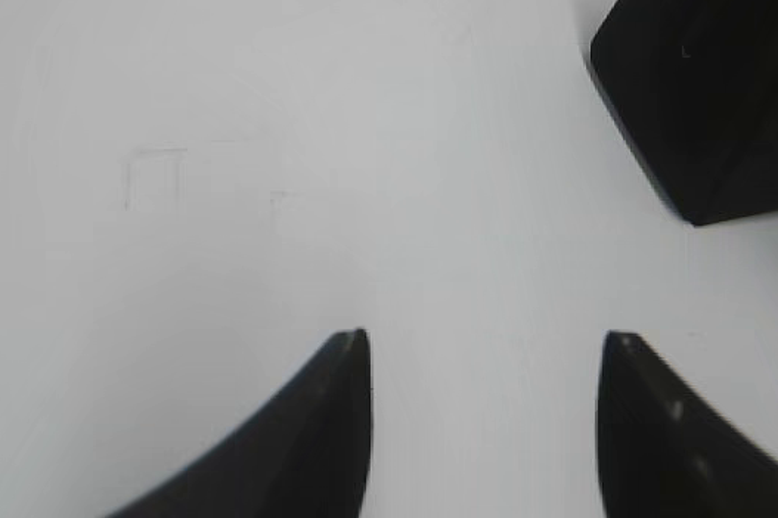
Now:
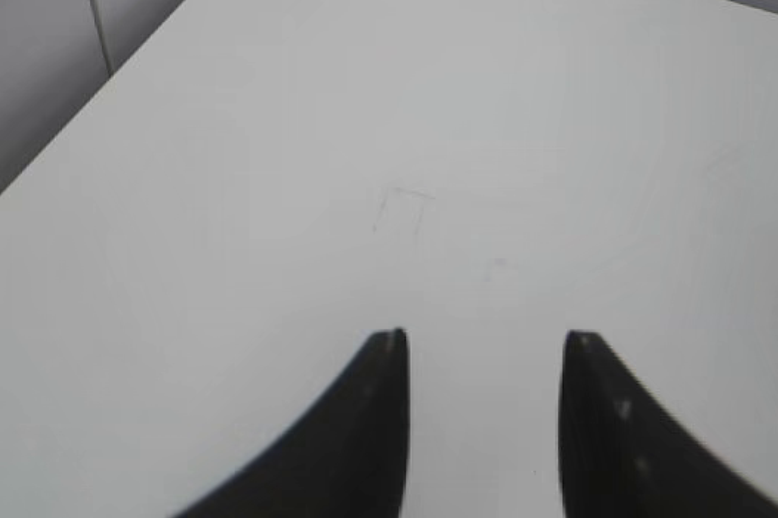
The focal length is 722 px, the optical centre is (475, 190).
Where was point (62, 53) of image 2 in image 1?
out of view
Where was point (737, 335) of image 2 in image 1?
[529, 187]
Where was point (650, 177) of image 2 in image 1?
[409, 55]
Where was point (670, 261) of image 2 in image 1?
[451, 136]
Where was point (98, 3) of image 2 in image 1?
out of view
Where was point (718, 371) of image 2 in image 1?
[520, 227]
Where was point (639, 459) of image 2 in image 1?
on the gripper
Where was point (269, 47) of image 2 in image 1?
out of view
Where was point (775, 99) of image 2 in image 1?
out of view
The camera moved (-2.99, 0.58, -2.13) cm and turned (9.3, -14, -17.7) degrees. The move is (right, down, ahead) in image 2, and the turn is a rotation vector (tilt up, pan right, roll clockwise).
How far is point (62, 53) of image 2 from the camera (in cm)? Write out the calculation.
In image 1: out of view, so can't triangulate
Estimated depth ≈ 45.6 cm
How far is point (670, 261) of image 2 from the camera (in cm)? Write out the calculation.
In image 1: (451, 136)
Lens distortion: small
With the camera's turn undone = (451, 136) rotated by (-9.3, 14, 17.7) degrees = (627, 275)
Shift in x = 627 - 670 = -43 px
Pixels from centre = 627 - 475 = 152 px
Depth = (focal length * move right - pixels from centre * move ahead) / shift = (722 * (-2.99) - 152 * (-2.13)) / (-43) = (-2158.78 - (-323.76)) / (-43) = -1835.02 / (-43) = 42.7 cm
